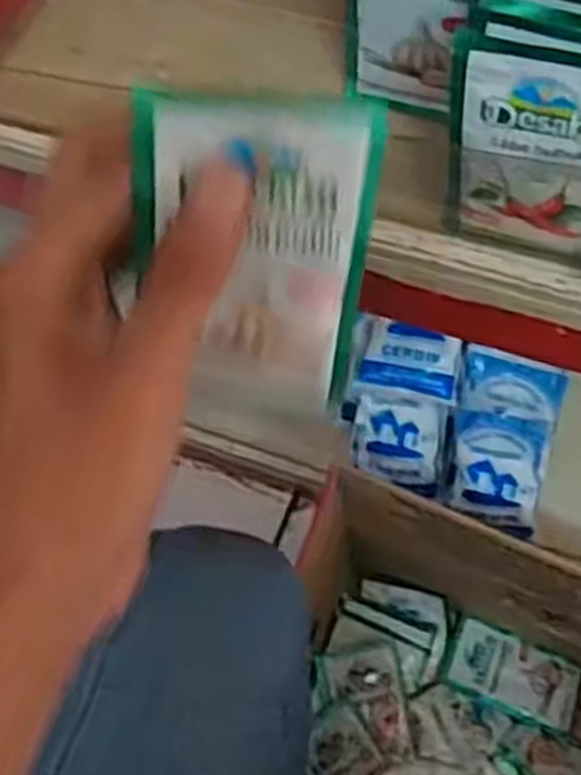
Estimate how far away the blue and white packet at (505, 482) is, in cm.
74.1
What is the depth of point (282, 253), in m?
0.262
